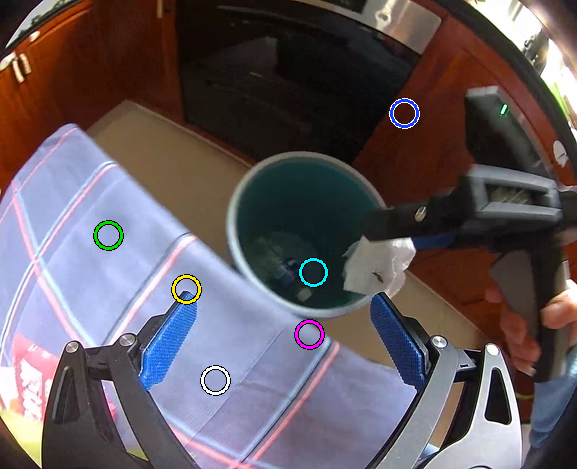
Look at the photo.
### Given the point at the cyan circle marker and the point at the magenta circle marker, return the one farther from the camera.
The point at the cyan circle marker.

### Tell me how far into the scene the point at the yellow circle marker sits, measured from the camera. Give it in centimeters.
Around 18.6 cm.

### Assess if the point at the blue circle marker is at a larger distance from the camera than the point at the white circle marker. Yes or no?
Yes.

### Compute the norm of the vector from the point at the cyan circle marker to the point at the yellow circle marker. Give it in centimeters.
Around 35.0 cm.

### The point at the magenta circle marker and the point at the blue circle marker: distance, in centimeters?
Around 41.5 cm.

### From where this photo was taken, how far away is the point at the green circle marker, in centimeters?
Around 18.5 cm.

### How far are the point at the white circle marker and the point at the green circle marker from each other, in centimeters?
Around 18.4 cm.

